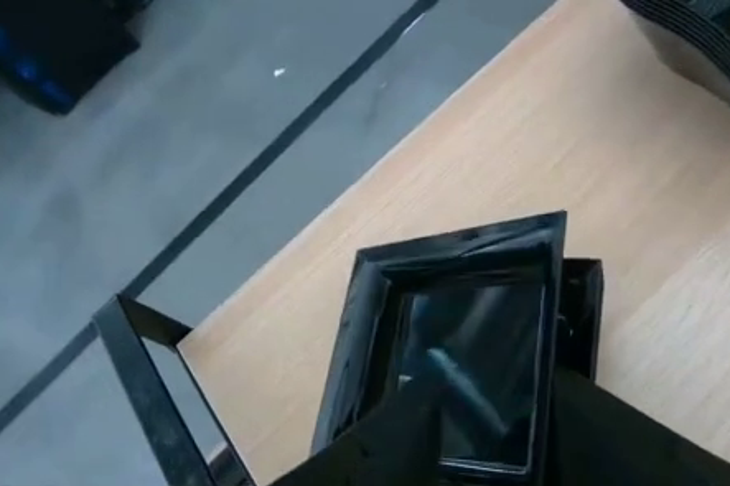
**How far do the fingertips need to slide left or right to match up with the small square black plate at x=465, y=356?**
0.004 meters to the left

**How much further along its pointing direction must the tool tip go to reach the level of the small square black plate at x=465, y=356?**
0.008 meters

